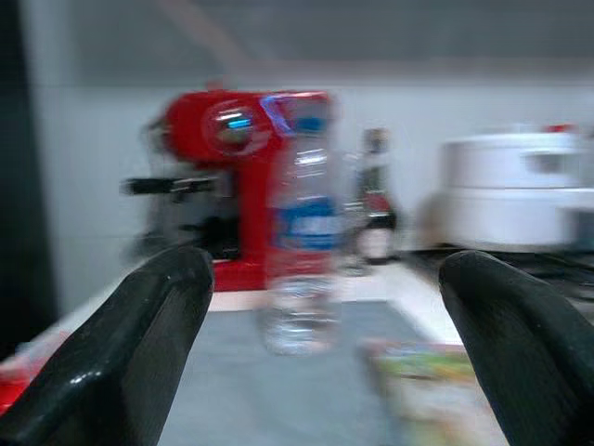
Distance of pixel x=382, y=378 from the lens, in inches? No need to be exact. approximately 11 inches
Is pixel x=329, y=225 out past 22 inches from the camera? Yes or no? no
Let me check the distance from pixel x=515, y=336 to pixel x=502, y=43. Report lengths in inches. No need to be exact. approximately 38 inches
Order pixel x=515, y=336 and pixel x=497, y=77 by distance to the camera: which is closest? pixel x=515, y=336
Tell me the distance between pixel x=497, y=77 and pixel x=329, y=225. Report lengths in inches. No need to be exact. approximately 29 inches
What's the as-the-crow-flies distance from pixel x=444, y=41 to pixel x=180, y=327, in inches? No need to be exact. approximately 36 inches
